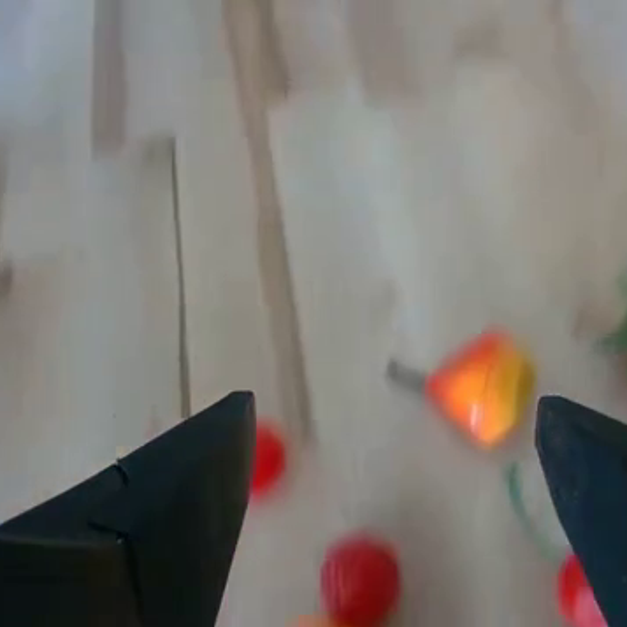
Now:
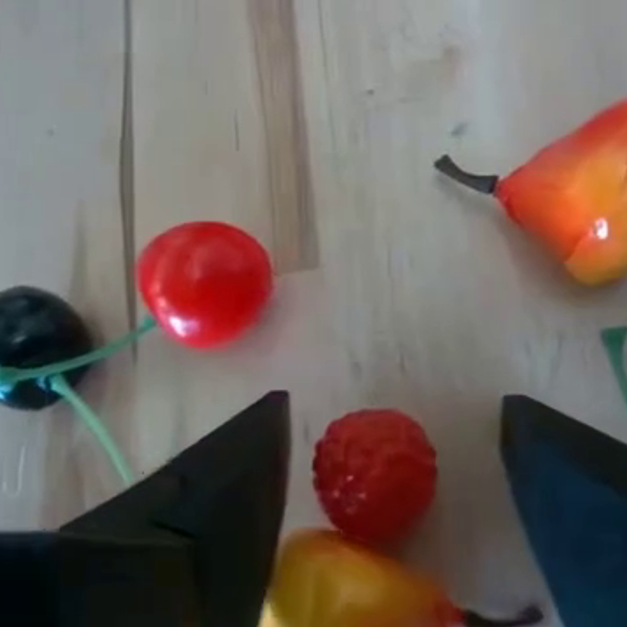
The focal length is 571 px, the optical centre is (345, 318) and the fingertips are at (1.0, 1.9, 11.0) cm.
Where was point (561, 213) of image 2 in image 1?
[456, 402]
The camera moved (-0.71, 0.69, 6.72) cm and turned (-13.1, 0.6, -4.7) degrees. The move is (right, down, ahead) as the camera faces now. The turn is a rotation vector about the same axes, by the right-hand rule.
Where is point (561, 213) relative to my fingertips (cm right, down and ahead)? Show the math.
Same point in image 1: (456, 402)
Lens distortion: small
Without the rotation = (456, 402) rotated by (13.1, -0.6, 4.7) degrees = (447, 279)
Parallax in x = 447 - 561 = -114 px
Pixels from centre = 447 - 345 = 102 px
Depth = (focal length × move right - pixels from centre × move ahead) / parallax = (571 × (-0.71) - 102 × 6.72) / (-114) = (-405.41 - 685.44) / (-114) = -1090.85 / (-114) = 9.6 cm
Right of the camera = (x - centre x) × depth / focal length = (561 - 345) × 9.6 / 571 = 3.6 cm
Down from the camera = (y - centre y) × depth / focal length = (213 - 318) × 9.6 / 571 = -1.8 cm
Offset = (right, down, depth) - fingertips = (3.6, -1.8, 9.6) - (1.0, 1.9, 11.0) = (2.6, -3.7, -1.4) cm
If I closed now, would that point be between the fingertips? no
